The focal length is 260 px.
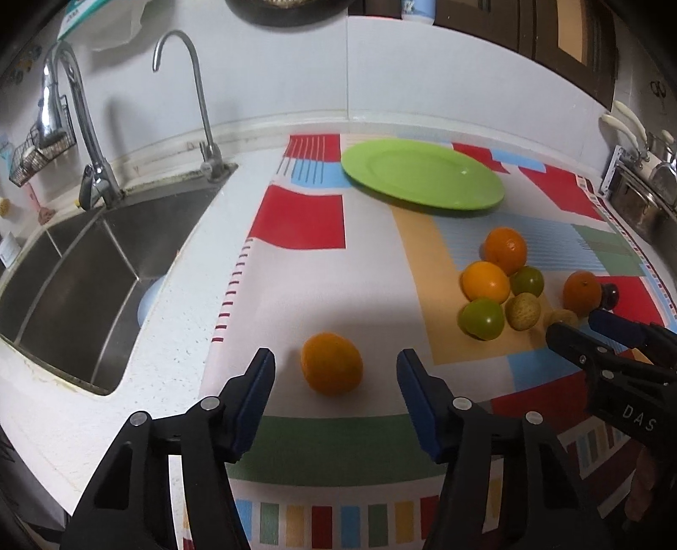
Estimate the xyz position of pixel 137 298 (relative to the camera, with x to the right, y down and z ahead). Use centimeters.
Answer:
(-43.4, 2.4, 44.9)

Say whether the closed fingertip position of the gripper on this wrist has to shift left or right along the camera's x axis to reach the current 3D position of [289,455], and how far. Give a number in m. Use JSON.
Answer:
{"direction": "left", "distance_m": 0.023}

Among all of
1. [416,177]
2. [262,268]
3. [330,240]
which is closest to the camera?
[262,268]

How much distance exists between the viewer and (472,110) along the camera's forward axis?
35.0 centimetres

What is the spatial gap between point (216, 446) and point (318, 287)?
0.137 meters

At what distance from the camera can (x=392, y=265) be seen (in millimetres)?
199

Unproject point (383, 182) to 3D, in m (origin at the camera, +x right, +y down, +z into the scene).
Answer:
(0.054, -0.117, 0.272)

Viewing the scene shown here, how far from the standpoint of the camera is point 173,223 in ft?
1.283

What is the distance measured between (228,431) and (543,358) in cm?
19.5

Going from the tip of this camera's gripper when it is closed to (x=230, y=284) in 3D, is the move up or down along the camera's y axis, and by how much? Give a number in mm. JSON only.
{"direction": "up", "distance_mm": 36}

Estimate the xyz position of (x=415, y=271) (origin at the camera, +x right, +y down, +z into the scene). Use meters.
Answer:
(0.062, -0.012, 0.194)

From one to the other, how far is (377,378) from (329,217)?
0.160 metres

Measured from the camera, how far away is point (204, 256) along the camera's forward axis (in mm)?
215

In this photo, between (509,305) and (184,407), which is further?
(509,305)

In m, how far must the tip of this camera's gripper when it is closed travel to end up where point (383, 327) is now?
0.045

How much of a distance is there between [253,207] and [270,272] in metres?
0.118

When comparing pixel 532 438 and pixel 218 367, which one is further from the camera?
pixel 218 367

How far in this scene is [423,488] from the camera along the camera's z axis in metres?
0.096

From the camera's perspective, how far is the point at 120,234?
0.395m

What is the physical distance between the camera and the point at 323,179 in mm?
302

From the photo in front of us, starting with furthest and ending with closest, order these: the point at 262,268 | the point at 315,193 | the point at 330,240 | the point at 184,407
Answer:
1. the point at 315,193
2. the point at 330,240
3. the point at 262,268
4. the point at 184,407

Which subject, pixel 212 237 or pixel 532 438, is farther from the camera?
pixel 212 237

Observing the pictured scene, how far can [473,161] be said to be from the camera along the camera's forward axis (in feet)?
1.054

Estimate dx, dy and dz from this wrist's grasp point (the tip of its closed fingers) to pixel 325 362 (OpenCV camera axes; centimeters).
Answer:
(-0.5, 0.1, -1.0)

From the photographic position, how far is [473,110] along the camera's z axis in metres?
0.349

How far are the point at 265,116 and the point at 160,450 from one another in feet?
1.588

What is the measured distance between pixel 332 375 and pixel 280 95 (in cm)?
44.6
